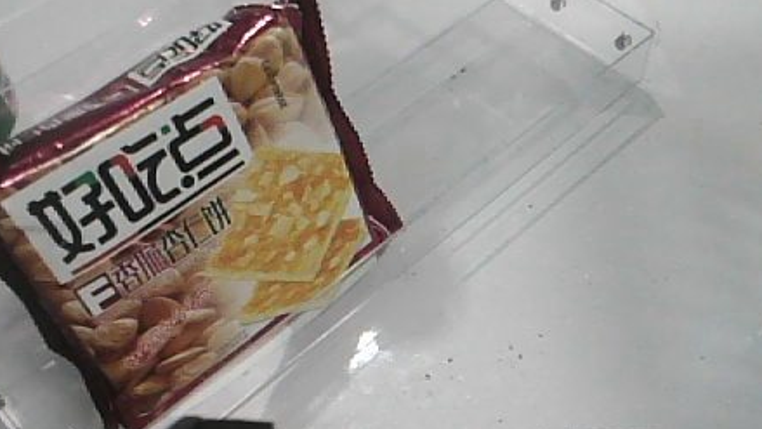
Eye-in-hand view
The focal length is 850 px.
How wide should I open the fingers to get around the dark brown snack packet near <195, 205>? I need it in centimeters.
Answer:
It measures about 13.6 cm.
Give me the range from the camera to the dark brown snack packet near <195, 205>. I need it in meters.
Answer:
It's roughly 0.300 m from the lens.
